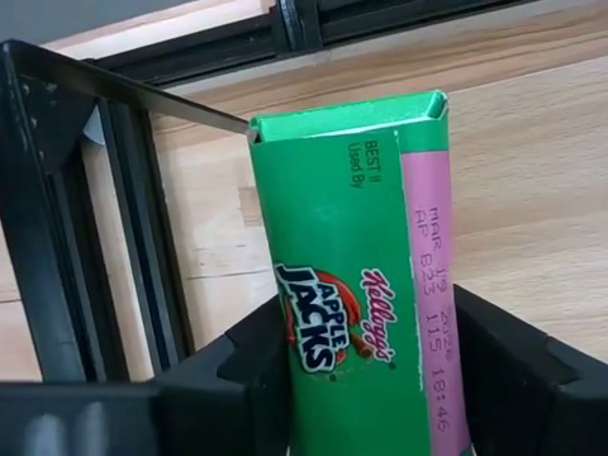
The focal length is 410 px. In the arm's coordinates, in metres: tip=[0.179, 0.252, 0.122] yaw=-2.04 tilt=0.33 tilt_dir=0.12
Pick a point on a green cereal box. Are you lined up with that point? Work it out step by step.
Green cereal box: at (351, 253)
Spot straight below the gripper: (378, 303)
Gap right in the picture ≈ -0.001 m
Gap up in the picture ≈ 0.017 m
Picture right, in the arm's axes = (cos(yaw), sin(yaw)) = (cos(-2.04), sin(-2.04)) = (-0.452, -0.892)
Picture up, in the arm's axes = (-sin(yaw), cos(yaw)) = (0.892, -0.452)
Move = gap right × picture right + gap up × picture up = -0.001 × (-0.452, -0.892) + 0.017 × (0.892, -0.452) = (0.016, -0.007) m
Goal = tip + move = (0.179, 0.252) + (0.016, -0.007) = (0.195, 0.245) m
Distance to move = √(0.016² + (-0.007)²) = 0.017 m
Lined up (within 0.02 m)? 0.017 < 0.02, so yes
